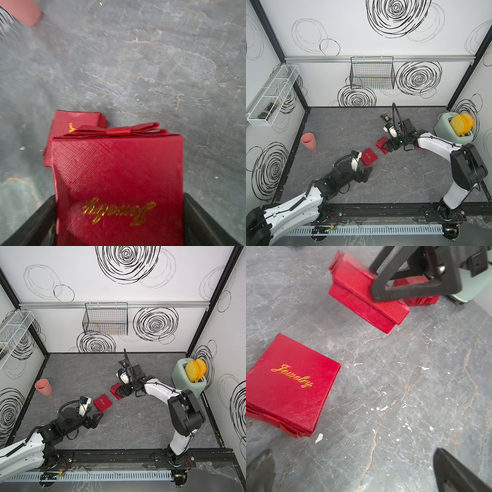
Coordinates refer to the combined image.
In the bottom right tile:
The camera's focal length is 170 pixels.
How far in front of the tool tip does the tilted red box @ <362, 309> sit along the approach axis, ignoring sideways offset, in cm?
approximately 12 cm

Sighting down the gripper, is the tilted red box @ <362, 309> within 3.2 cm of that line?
no

